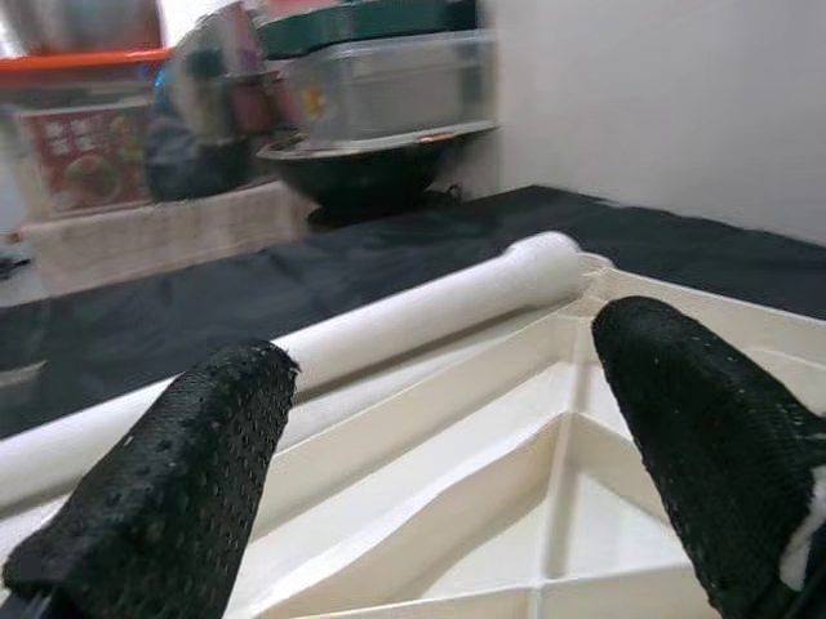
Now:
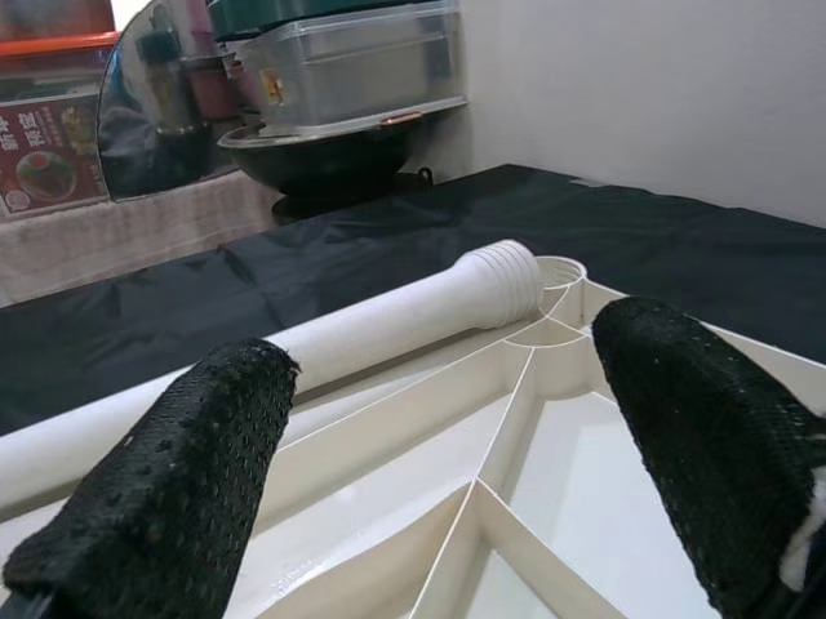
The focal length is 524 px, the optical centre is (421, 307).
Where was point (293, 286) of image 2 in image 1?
[338, 285]
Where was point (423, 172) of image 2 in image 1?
[452, 189]
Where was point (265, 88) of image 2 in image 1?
[305, 104]
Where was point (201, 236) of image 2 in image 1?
[235, 242]
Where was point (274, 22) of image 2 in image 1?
[319, 44]
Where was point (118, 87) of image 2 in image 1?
[165, 99]
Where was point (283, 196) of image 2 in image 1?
[318, 207]
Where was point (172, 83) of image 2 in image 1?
[215, 97]
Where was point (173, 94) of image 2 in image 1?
[215, 108]
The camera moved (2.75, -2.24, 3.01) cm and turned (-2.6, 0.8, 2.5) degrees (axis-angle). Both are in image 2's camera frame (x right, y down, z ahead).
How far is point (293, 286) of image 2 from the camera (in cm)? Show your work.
Match in image 1: (338, 285)
Lens distortion: small
Corrected for the turn = (338, 285) rotated by (2.6, -0.8, -2.5) degrees = (329, 265)
Shift in x = 329 − 293 = 36 px
Pixels from centre = 329 − 421 = -92 px
Depth = (focal length × move right − pixels from centre × move ahead) / shift = (524 × 2.75 − (-92) × 3.01) / 36 = (1441 − (-276.92)) / 36 = 1717.92 / 36 = 47.7 cm
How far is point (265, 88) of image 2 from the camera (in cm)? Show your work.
Match in image 1: (305, 104)
Lens distortion: small
Corrected for the turn = (305, 104) rotated by (2.6, -0.8, -2.5) degrees = (286, 81)
Shift in x = 286 − 265 = 21 px
Pixels from centre = 286 − 421 = -135 px
Depth = (focal length × move right − pixels from centre × move ahead) / shift = (524 × 2.75 − (-135) × 3.01) / 21 = (1441 − (-406.35)) / 21 = 1847.35 / 21 = 88.0 cm
